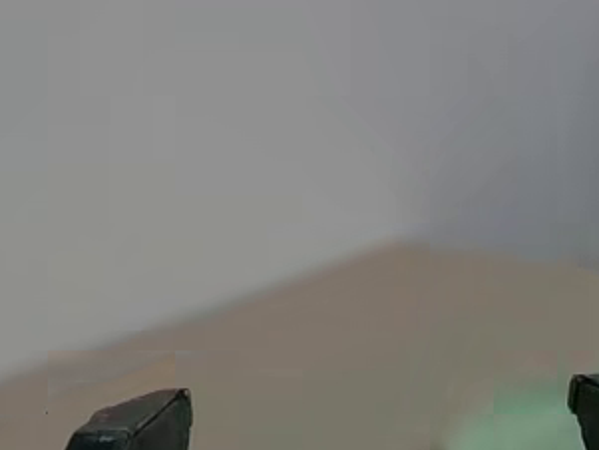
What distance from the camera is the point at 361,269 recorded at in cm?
82.8

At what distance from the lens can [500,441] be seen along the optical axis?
1.394ft

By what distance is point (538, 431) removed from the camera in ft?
1.440

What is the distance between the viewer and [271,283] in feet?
2.689
